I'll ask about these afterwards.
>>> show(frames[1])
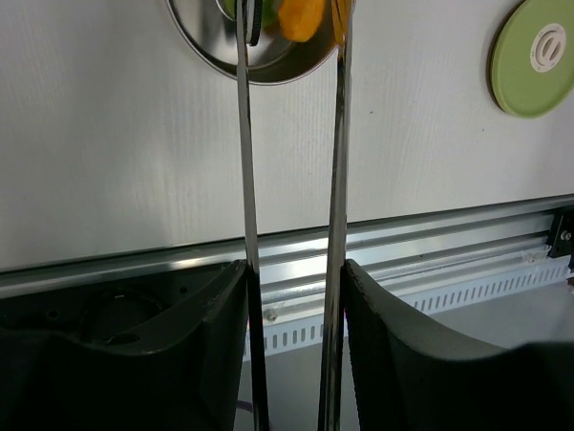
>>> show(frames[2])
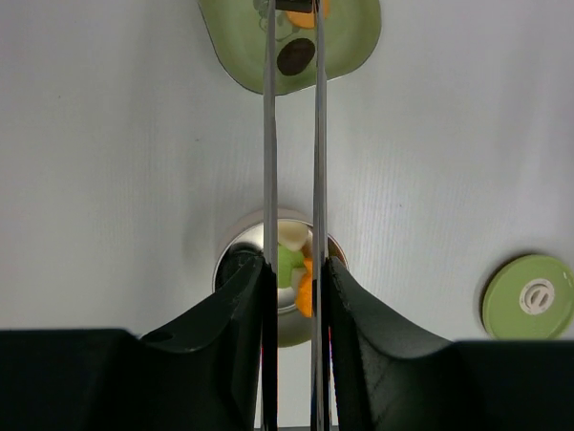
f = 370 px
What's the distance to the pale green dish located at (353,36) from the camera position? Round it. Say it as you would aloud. Thirty-three centimetres
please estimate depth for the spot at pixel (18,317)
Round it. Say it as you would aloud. Thirty-five centimetres
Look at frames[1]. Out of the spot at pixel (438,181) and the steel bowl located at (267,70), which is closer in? The steel bowl located at (267,70)
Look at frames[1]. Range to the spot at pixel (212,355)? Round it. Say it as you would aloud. Nine centimetres
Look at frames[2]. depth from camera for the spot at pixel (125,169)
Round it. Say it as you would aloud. Thirty-four centimetres
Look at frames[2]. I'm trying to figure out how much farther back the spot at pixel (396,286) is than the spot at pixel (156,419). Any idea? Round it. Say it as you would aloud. Thirty-six centimetres
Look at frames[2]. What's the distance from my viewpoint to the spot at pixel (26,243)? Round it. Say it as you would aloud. Thirty-four centimetres
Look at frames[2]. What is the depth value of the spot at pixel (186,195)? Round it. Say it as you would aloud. Thirty-five centimetres
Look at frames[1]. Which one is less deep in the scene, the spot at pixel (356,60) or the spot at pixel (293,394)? The spot at pixel (356,60)
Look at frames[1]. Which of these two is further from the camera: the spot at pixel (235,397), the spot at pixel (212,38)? The spot at pixel (212,38)
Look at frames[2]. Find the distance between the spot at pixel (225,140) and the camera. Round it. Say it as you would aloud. Thirty-five centimetres
